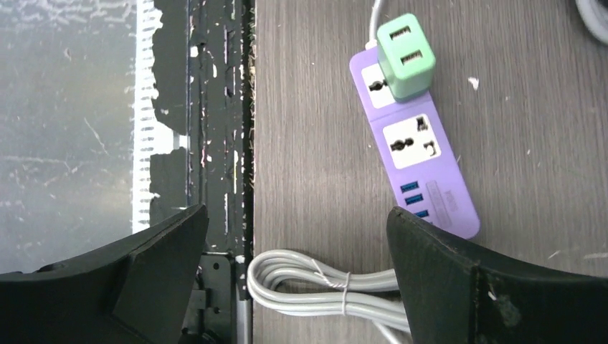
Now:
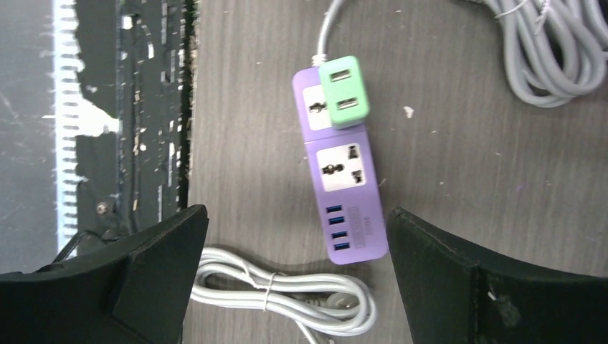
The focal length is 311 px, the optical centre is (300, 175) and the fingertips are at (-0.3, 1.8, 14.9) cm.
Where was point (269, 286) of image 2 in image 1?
[346, 285]
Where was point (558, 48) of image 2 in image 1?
out of view
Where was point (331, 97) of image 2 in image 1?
[392, 55]
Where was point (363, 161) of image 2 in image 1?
[435, 131]
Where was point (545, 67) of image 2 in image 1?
out of view
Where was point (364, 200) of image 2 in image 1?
[442, 173]
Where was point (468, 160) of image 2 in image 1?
[556, 121]
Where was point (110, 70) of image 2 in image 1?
[180, 92]
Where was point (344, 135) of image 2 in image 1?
[410, 108]
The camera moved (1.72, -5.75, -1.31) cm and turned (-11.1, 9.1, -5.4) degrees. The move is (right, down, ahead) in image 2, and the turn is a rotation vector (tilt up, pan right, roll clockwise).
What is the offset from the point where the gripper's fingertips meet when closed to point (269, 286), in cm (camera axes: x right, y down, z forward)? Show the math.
In image 1: (346, 285)
Lens distortion: small
Without the rotation = (346, 285) rotated by (11.1, -9.1, 5.4) degrees = (288, 221)
Disparity in y = 221 - 286 = -65 px
Pixels from centre = 221 - 175 = 46 px
Depth = (focal length × move down - pixels from centre × move ahead) / disparity = (311 × (-5.75) - 46 × (-1.31)) / (-65) = (-1788.25 - (-60.26)) / (-65) = -1727.99 / (-65) = 26.6 cm
Right of the camera = (x - centre x) × depth / focal length = (269 - 300) × 26.6 / 311 = -2.7 cm
Down from the camera = (y - centre y) × depth / focal length = (286 - 175) × 26.6 / 311 = 9.5 cm
Offset = (right, down, depth) - fingertips = (-2.7, 9.5, 26.6) - (-0.3, 1.8, 14.9) = (-2.4, 7.7, 11.7) cm
Between the fingers? no
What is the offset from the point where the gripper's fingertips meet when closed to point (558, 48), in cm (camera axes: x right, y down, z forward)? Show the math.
In image 1: out of view, so can't triangulate
Depth ≈ 22.3 cm
Right of the camera ≈ 18.8 cm
Down from the camera ≈ -9.3 cm
Offset = (right, down, depth) - fingertips = (18.8, -9.3, 22.3) - (-0.3, 1.8, 14.9) = (19.1, -11.1, 7.4) cm
Between the fingers? no
